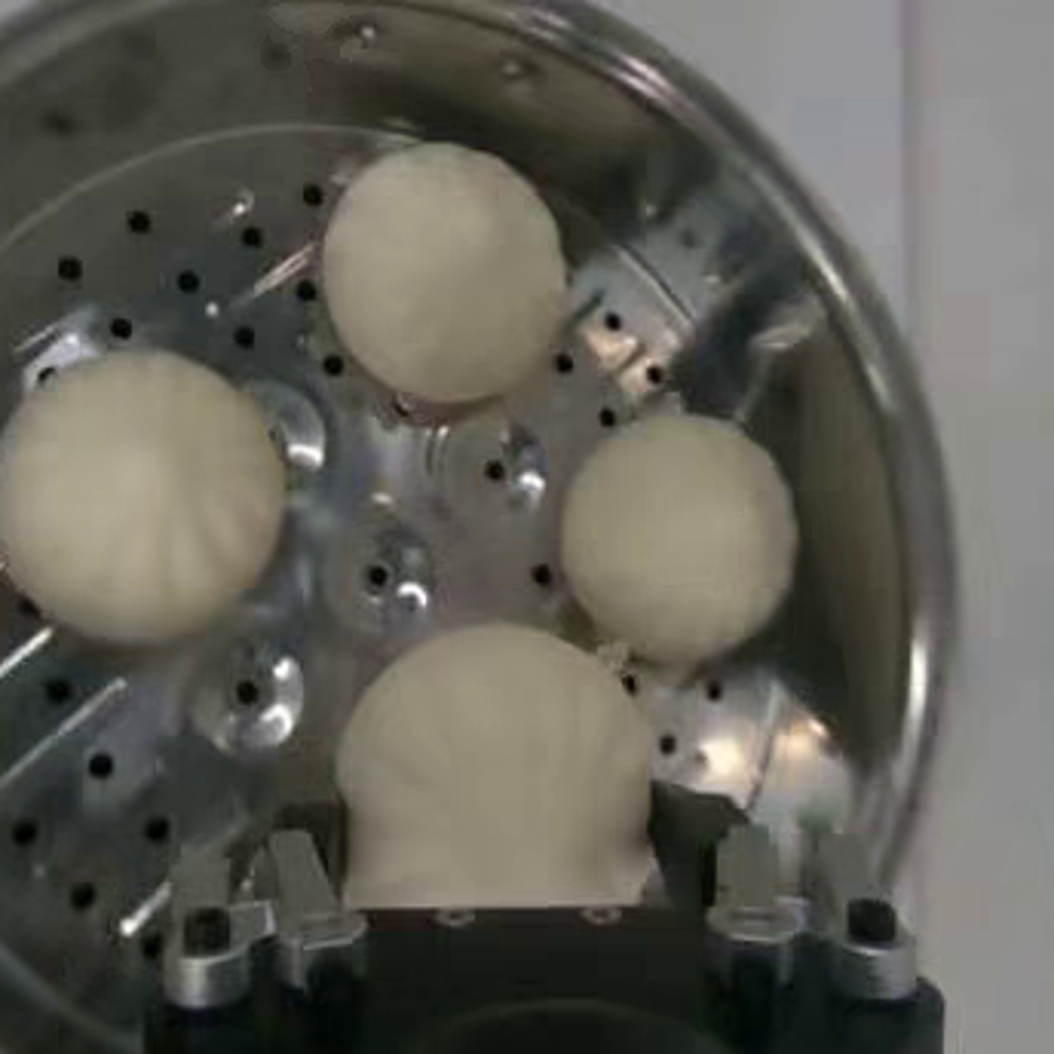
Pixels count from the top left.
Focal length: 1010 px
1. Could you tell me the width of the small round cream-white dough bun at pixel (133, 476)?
7.1 cm
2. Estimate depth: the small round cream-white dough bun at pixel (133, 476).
24.2 cm
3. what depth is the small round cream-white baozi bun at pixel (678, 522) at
28.1 cm
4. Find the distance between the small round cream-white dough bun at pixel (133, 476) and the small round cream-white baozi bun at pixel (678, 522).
14.5 cm
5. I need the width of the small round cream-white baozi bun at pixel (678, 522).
6.8 cm
